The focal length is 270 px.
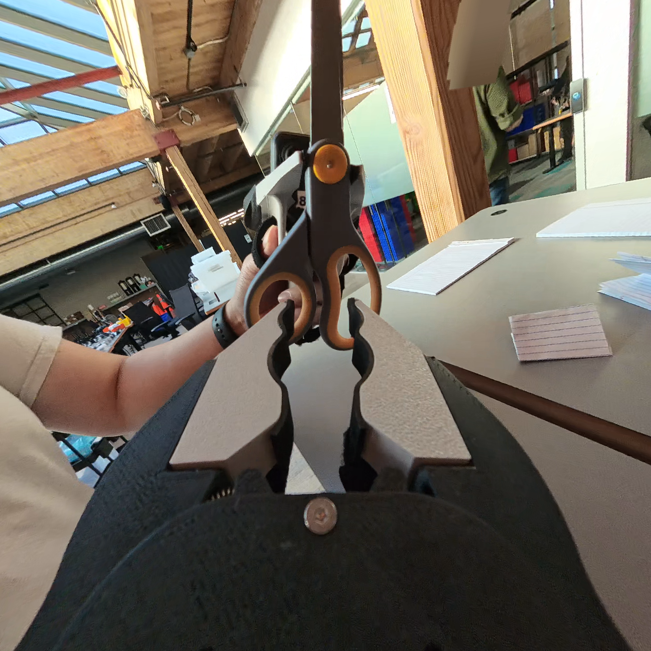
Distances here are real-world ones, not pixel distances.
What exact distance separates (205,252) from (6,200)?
8.189ft

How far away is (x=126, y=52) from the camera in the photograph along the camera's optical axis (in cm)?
308.7

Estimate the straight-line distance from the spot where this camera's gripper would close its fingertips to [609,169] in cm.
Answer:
226.3

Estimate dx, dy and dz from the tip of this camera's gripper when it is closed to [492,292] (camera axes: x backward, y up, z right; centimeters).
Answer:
(-22.9, 3.3, 23.6)

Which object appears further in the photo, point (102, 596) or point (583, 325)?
point (583, 325)

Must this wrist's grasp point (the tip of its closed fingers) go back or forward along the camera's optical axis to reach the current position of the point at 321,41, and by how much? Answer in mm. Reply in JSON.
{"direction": "back", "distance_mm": 30}

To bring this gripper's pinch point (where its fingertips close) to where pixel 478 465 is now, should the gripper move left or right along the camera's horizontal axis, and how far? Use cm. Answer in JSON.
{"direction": "right", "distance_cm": 3.6}

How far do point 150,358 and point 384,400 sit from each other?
35.2 cm

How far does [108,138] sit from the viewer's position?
13.235 feet

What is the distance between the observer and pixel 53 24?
11.953 ft

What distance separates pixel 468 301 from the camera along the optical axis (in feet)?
1.272

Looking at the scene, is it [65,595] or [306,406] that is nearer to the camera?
[65,595]

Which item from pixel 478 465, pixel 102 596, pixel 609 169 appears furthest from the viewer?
pixel 609 169

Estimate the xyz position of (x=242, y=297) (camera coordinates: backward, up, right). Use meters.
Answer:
(-0.262, 0.027, -0.079)

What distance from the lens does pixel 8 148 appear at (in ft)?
11.827

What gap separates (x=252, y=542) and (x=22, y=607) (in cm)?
29.3

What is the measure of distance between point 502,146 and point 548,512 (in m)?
2.691

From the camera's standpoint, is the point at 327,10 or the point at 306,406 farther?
the point at 306,406

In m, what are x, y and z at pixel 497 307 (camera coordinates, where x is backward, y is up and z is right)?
(-0.347, 0.024, 0.219)

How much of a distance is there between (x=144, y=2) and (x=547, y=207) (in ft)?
11.881

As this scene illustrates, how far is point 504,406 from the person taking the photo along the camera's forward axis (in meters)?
0.227

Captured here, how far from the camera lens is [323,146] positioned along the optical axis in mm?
128

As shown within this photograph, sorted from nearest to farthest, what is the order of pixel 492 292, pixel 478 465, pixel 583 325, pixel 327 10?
pixel 478 465
pixel 327 10
pixel 583 325
pixel 492 292

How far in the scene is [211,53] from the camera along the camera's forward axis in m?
3.729

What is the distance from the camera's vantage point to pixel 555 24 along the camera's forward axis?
434.3 cm

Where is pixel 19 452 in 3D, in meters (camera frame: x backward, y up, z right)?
(-0.239, -0.111, -0.267)
